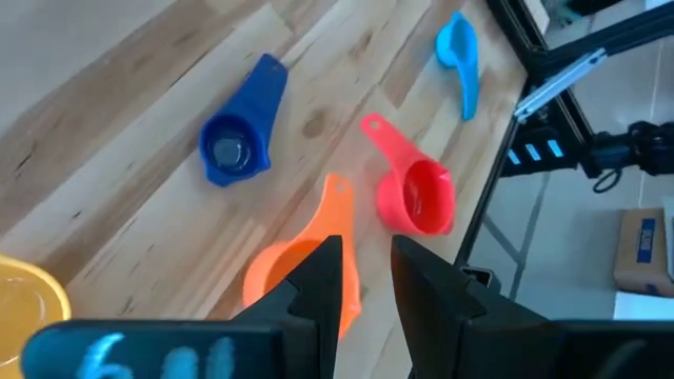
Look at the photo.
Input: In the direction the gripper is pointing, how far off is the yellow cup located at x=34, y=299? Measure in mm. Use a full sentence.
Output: In the gripper's forward direction, the gap from the tips to the yellow cup located at x=34, y=299 measures 72 mm.
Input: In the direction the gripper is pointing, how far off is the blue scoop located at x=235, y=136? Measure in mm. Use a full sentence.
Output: In the gripper's forward direction, the gap from the tips to the blue scoop located at x=235, y=136 measures 180 mm.
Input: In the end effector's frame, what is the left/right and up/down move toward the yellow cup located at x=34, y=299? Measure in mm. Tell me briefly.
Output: Shift 195 mm to the left and 75 mm down.
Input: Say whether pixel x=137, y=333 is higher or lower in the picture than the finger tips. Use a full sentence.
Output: Pixel x=137, y=333 is lower in the picture.
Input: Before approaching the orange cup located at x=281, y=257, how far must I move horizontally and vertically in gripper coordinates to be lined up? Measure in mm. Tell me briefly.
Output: Move 52 mm to the left and 72 mm down.
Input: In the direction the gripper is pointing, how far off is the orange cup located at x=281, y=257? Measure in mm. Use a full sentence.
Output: In the gripper's forward direction, the gap from the tips to the orange cup located at x=281, y=257 measures 118 mm.
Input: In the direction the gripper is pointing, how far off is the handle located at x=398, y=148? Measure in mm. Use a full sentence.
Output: In the gripper's forward direction, the gap from the tips to the handle located at x=398, y=148 measures 235 mm.
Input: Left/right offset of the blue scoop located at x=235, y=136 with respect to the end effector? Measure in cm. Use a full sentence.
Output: To line the gripper up with the blue scoop located at x=235, y=136, it needs to move 9.6 cm to the left.
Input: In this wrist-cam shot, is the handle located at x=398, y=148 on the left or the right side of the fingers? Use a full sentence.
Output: Relative to the gripper, the handle located at x=398, y=148 is on the right.
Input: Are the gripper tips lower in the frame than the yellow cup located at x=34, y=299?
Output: No.
